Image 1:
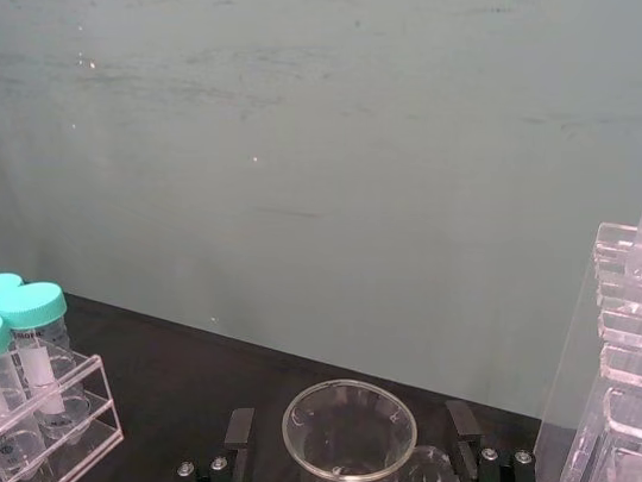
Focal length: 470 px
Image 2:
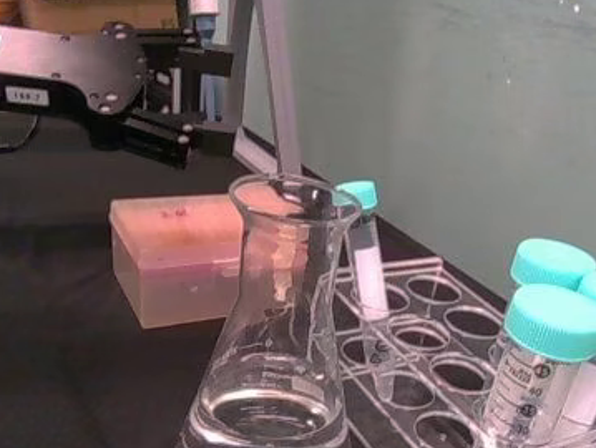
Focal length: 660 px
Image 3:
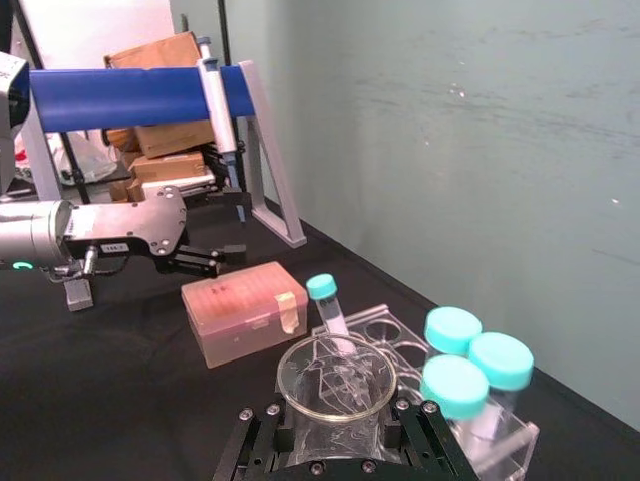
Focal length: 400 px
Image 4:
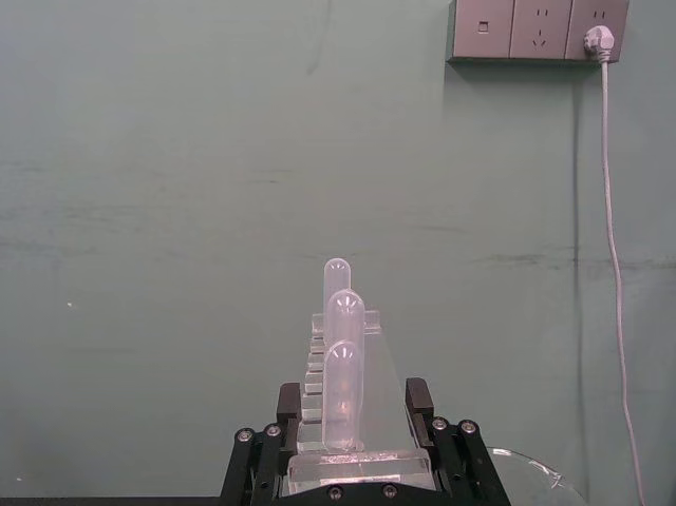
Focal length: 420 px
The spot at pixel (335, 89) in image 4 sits 0.647 m from the camera.
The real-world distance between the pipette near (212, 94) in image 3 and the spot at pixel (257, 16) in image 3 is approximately 1.100 m.
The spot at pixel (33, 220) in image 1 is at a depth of 1.095 m.
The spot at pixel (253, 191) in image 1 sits 0.808 m from the camera.
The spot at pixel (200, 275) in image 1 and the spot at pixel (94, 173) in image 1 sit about 0.291 m from each other.
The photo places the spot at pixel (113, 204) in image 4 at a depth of 0.675 m.
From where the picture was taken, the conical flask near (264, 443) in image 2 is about 0.234 m away.
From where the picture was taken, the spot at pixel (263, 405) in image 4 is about 0.770 m away.
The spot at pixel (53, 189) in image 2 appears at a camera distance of 0.587 m.
